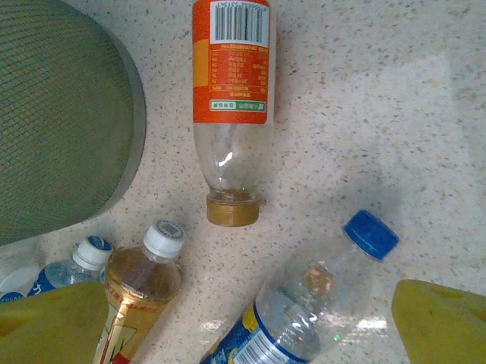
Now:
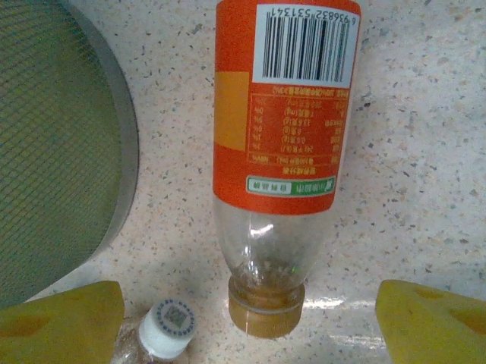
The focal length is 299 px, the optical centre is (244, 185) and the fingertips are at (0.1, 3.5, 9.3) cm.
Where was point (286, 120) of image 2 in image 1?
[229, 63]
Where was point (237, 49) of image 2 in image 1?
[201, 27]
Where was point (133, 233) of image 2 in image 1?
[140, 185]
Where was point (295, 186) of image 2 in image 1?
[238, 104]
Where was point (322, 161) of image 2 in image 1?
[254, 90]
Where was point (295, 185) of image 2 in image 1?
[238, 103]
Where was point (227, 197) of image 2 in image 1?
[200, 118]
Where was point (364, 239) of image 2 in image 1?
[302, 163]
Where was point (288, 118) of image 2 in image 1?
[230, 62]
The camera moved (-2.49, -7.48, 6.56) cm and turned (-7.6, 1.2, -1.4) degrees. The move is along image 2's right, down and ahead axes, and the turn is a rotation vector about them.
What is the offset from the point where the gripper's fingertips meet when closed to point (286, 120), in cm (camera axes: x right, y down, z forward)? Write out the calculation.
Same point in image 1: (229, 63)
Lens distortion: small
Without the rotation = (229, 63) rotated by (7.6, -1.2, 1.4) degrees = (225, 13)
Disparity in y = 13 - 120 = -107 px
Pixels from centre = 13 - 185 = -172 px
Depth = (focal length × move down - pixels from centre × move ahead) / disparity = (299 × (-7.48) - (-172) × 6.56) / (-107) = (-2236.52 - (-1128.32)) / (-107) = -1108.2 / (-107) = 10.4 cm
Right of the camera = (x - centre x) × depth / focal length = (286 - 244) × 10.4 / 299 = 1.5 cm
Down from the camera = (y - centre y) × depth / focal length = (120 - 185) × 10.4 / 299 = -2.3 cm
Offset = (right, down, depth) - fingertips = (1.5, -2.3, 10.4) - (0.1, 3.5, 9.3) = (1.4, -5.8, 1.1) cm
Would the fingertips close on that exact spot? no
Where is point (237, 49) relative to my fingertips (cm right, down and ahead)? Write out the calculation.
Same point in image 1: (201, 27)
Lens distortion: small
Without the rotation = (201, 27) rotated by (7.6, -1.2, 1.4) degrees = (195, -30)
Disparity in y = -30 - 49 = -79 px
Pixels from centre = -30 - 185 = -215 px
Depth = (focal length × move down - pixels from centre × move ahead) / disparity = (299 × (-7.48) - (-215) × 6.56) / (-79) = (-2236.52 - (-1410.4)) / (-79) = -826.12 / (-79) = 10.5 cm
Right of the camera = (x - centre x) × depth / focal length = (237 - 244) × 10.5 / 299 = -0.2 cm
Down from the camera = (y - centre y) × depth / focal length = (49 - 185) × 10.5 / 299 = -4.8 cm
Offset = (right, down, depth) - fingertips = (-0.2, -4.8, 10.5) - (0.1, 3.5, 9.3) = (-0.3, -8.3, 1.2) cm
Would the fingertips close on that exact spot? no
